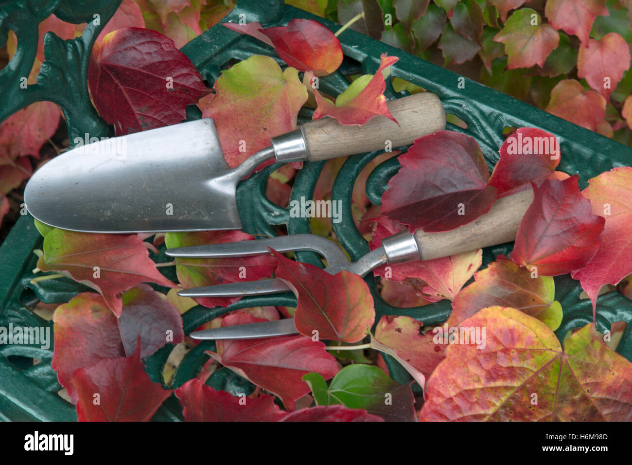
Q1. Planning a pinch grasp on the garden trowel at column 195, row 171: how wide is it?
A1. 78 millimetres

Q2. For my lab report, what is the width of the dark red leaf at column 440, row 184?
A2. 77 millimetres

Q3. Give me the longest visible dimension of the green leaf at column 364, row 391.
A3. 75 millimetres

Q4. Okay, and how long is the garden trowel at column 195, row 171?
A4. 310 millimetres

Q5. How much distance separates the camera from the hand fork at column 338, row 262?
A5. 515 millimetres

Q6. How long is the trowel wooden handle at column 376, row 129 in actual size?
A6. 100 millimetres

Q7. What's the biggest dimension of the red leaf at column 100, row 262?
A7. 94 millimetres

Q8. open gripper how much for the trowel wooden handle at column 376, row 129?
A8. 24 millimetres

